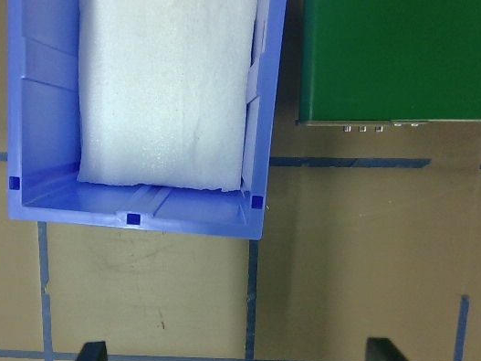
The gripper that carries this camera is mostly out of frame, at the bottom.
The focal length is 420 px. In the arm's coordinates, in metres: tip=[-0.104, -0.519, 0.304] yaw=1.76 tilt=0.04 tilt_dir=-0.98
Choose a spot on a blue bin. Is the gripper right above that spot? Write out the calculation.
Blue bin: pixel (45, 193)
Where the gripper would land: (223, 214)
Error right in the image ≈ -0.154 m
Error up in the image ≈ 0.040 m
Image right, in the arm's axes = (cos(yaw), sin(yaw)) = (cos(1.76), sin(1.76)) = (-0.188, 0.982)
Image up, in the arm's axes = (-sin(yaw), cos(yaw)) = (-0.982, -0.188)
Move = error right × image right + error up × image up = -0.154 × (-0.188, 0.982) + 0.040 × (-0.982, -0.188) = (-0.010, -0.159) m
Goal = tip + move = (-0.104, -0.519) + (-0.010, -0.159) = (-0.114, -0.678) m
Distance to move = √((-0.010)² + (-0.159)²) = 0.159 m
Lined up (within 0.02 m)? 0.159 ≥ 0.02, so no
